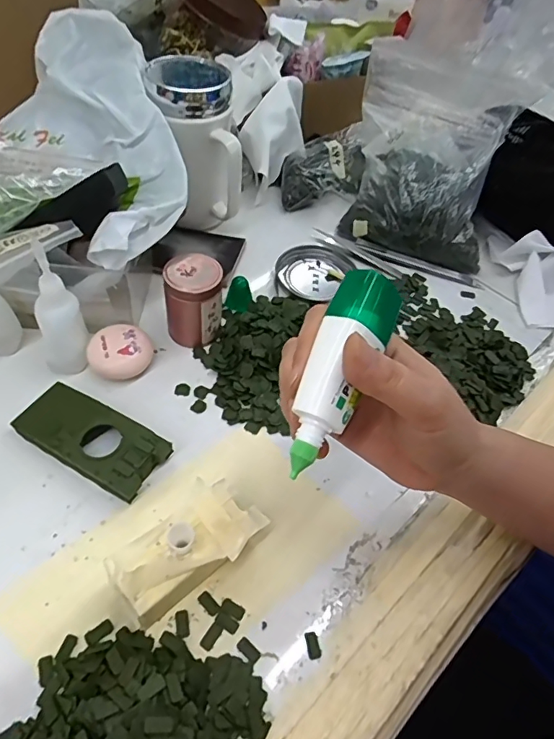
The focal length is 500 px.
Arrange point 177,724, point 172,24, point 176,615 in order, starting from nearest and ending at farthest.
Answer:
point 177,724, point 176,615, point 172,24

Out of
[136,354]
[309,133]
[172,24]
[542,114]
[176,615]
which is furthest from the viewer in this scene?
[309,133]

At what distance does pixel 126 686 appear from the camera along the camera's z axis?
0.255 meters

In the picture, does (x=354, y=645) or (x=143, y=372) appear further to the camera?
(x=143, y=372)

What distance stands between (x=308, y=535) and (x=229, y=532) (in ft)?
0.210

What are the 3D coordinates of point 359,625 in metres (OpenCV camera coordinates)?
(0.049, 0.152, 0.299)

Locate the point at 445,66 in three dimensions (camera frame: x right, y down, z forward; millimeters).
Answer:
(173, -312, 517)

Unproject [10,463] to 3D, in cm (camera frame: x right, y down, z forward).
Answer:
(-18.3, 6.5, 34.5)

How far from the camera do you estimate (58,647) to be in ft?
0.908

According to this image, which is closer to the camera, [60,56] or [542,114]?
[60,56]

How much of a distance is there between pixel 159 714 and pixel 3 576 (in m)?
0.125

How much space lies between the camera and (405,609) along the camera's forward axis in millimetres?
308

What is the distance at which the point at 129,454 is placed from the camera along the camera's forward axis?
1.091ft

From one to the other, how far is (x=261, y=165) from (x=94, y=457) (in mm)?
354

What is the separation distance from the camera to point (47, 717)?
0.253 meters

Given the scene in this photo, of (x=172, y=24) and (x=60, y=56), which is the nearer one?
(x=60, y=56)

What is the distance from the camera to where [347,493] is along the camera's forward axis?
0.353 metres

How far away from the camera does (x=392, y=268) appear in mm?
508

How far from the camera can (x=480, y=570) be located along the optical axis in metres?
0.326

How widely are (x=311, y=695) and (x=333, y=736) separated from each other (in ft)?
0.070

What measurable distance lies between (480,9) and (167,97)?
639 millimetres

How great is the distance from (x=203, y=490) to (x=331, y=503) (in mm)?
93

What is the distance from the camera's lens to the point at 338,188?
55.5 cm
